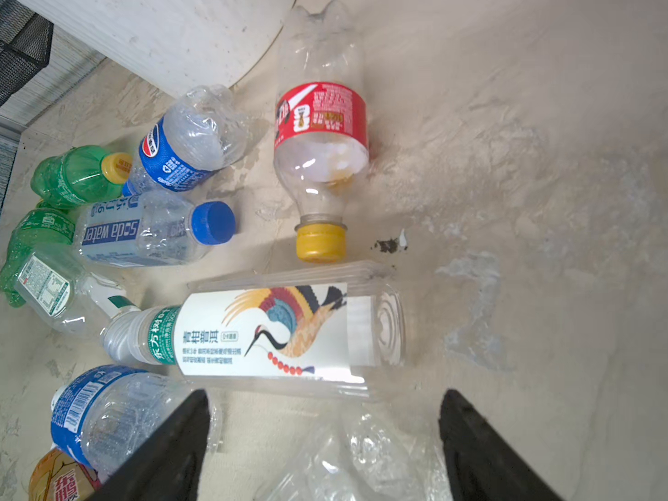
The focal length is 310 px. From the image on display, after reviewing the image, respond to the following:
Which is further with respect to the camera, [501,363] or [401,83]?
[401,83]

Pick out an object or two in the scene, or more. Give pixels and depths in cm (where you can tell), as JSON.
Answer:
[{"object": "crane-labelled bottle", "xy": [271, 329], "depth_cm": 15.1}, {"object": "crumpled bottle", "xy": [333, 472]}]

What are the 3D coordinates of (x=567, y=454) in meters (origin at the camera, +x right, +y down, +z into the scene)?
(0.103, 0.084, 0.144)

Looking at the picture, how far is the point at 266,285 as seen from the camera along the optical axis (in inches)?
6.39

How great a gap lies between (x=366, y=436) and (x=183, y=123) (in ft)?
0.772

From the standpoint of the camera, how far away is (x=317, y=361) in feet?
0.447

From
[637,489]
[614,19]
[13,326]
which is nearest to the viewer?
[637,489]

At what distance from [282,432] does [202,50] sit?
298mm

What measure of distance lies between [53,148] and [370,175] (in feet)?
1.980

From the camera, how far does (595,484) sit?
0.138 metres

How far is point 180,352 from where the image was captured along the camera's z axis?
0.181m

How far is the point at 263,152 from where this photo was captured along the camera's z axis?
271 mm

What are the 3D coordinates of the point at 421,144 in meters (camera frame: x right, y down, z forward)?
(0.057, -0.066, 0.203)

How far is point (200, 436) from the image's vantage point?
91 millimetres

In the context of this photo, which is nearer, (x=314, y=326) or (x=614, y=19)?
(x=314, y=326)

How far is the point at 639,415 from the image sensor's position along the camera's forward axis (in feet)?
0.445

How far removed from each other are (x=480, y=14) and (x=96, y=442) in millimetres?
364

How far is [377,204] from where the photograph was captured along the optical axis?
0.687ft
